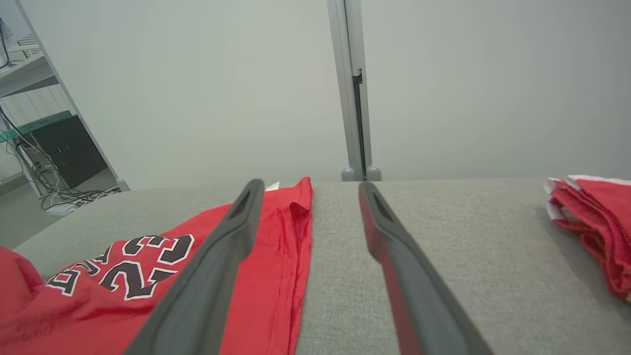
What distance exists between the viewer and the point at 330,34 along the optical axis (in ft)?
1.737

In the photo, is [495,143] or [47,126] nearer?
[495,143]

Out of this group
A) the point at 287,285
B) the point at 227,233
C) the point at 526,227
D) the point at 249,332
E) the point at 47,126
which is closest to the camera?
the point at 227,233

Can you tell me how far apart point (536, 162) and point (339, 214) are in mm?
542

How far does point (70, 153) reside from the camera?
1.668 meters

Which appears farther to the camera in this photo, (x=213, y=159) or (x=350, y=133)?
(x=213, y=159)

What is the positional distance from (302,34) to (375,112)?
248 millimetres

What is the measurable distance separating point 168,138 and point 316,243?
0.753 meters

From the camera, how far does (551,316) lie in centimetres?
16.4

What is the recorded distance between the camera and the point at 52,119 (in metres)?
1.582

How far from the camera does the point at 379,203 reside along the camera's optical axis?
3.70 inches

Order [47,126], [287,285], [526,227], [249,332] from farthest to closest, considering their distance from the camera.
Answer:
[47,126], [526,227], [287,285], [249,332]

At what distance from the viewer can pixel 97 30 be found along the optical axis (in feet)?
2.203

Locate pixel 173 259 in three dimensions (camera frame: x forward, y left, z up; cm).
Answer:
(26.0, 15.5, -9.4)

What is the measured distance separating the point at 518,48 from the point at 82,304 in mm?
755

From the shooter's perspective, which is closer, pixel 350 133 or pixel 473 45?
pixel 473 45

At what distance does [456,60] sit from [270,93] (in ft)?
1.423

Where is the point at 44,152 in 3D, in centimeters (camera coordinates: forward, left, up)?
(152.8, 181.7, 14.7)

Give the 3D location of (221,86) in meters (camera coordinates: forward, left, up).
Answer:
(0.659, 0.257, 0.243)

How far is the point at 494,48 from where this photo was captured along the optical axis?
46.3 centimetres

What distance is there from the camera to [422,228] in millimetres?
267

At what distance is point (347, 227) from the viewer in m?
0.287

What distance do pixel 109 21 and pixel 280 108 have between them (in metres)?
0.552
